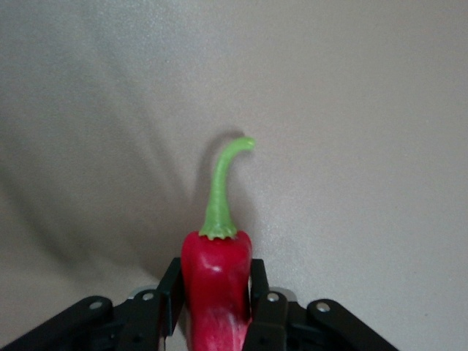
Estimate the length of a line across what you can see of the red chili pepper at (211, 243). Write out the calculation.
Actual size ≈ 3.2 cm
Edges: (184, 243), (251, 244)
Size in pixels = √((251 − 184)² + (244 − 243)²) = 67 px
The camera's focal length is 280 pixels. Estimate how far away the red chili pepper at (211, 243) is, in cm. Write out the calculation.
Distance from the camera = focal length × actual size / size in pixels = 280 × 3.2 / 67 = 13.4 cm
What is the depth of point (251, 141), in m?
0.151
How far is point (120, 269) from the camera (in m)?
0.149
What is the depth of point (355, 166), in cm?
16.6
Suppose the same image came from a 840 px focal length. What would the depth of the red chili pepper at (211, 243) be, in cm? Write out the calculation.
Distance from the camera = focal length × actual size / size in pixels = 840 × 3.2 / 67 = 40.1 cm
